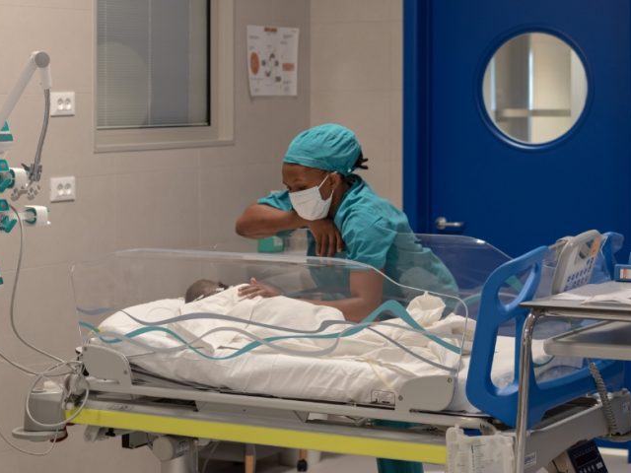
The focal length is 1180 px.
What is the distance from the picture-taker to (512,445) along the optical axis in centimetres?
250

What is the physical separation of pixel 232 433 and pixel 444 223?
2.51m

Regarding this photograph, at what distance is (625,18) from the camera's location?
4804 mm

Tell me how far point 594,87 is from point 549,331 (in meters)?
2.23

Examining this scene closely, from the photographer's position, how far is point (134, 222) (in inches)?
173

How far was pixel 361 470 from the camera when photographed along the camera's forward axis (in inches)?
187

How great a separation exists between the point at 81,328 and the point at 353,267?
0.76 meters

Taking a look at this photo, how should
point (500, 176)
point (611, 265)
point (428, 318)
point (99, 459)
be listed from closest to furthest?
point (428, 318) → point (611, 265) → point (99, 459) → point (500, 176)

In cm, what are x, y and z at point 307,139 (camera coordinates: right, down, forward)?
(-2, -27, 331)

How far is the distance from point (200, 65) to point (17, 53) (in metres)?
1.15

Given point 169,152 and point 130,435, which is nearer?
point 130,435

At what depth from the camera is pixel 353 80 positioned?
5.28 meters

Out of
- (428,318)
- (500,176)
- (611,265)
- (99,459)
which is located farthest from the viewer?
(500,176)

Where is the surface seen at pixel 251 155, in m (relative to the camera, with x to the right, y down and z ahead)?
(-0.27, -0.34, 5.01)

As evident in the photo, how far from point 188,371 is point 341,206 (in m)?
0.69

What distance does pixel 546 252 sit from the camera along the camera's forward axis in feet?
9.32

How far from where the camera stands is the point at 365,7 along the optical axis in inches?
205

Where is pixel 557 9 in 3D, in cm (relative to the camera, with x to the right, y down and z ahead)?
(101, -95, 493)

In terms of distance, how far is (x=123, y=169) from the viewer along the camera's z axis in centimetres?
434

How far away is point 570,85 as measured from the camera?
495cm

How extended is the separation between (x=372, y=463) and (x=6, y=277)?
1.76 meters

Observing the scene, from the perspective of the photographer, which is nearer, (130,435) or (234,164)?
(130,435)

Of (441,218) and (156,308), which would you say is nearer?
(156,308)
